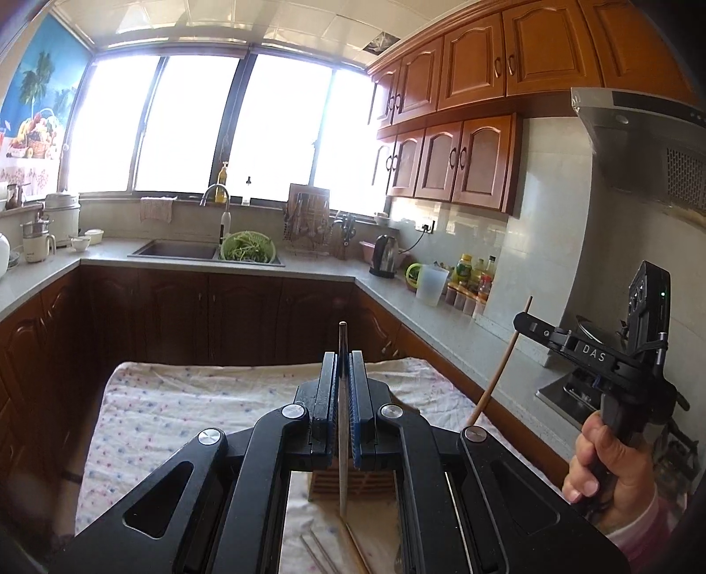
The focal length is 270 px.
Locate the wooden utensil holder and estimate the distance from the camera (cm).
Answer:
[353, 484], 29.3 cm

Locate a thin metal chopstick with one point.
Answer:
[342, 420]

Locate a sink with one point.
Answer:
(181, 252)

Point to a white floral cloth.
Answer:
(185, 406)

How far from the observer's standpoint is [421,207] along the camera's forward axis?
1.762m

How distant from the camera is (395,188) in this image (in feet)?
5.125

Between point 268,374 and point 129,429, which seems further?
point 268,374

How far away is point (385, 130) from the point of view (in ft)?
4.950

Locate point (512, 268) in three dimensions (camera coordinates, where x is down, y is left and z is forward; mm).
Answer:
(-80, -649, 877)

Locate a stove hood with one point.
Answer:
(640, 146)

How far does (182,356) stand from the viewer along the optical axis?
1.193m

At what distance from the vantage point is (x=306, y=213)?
155.9 cm

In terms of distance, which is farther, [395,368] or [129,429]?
[395,368]

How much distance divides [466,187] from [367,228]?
0.902 metres

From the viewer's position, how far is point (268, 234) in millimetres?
1667

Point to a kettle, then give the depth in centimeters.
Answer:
[384,256], 146.2 centimeters

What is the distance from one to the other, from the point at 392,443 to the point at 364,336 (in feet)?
3.905

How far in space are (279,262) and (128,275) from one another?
763 millimetres

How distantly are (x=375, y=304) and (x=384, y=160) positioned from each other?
3.451ft

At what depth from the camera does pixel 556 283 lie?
0.691 metres

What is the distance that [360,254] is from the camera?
1801 mm

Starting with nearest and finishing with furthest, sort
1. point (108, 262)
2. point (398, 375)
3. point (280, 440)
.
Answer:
point (280, 440)
point (398, 375)
point (108, 262)

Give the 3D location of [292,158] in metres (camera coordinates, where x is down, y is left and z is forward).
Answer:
(-0.929, 0.331, 1.757)
